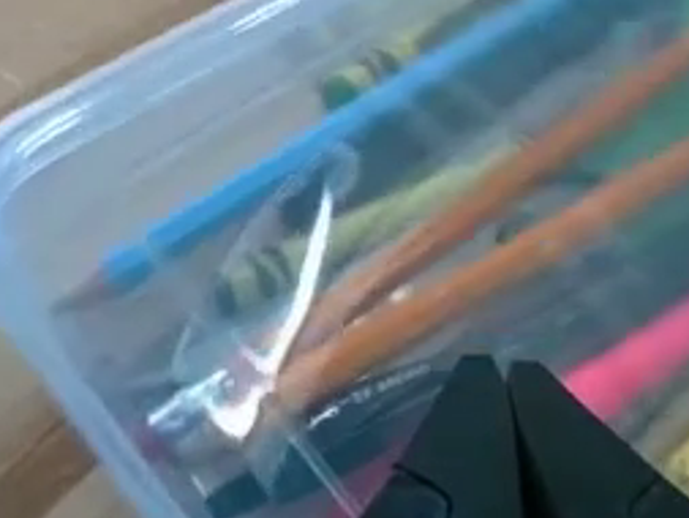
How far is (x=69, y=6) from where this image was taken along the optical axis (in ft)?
0.493

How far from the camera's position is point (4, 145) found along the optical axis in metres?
0.142

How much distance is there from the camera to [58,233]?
0.464 feet

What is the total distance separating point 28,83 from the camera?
145 millimetres

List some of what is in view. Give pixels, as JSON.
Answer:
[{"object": "school supplies", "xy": [595, 252]}]

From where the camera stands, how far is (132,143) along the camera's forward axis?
148 mm

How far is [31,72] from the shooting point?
14.6 centimetres

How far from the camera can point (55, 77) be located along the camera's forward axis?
0.482 feet

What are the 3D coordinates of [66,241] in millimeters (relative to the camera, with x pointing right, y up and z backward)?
(-42, 3, -141)

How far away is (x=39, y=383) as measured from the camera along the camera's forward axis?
0.441 feet

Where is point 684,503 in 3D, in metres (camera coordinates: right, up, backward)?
(0.027, -0.019, -0.067)
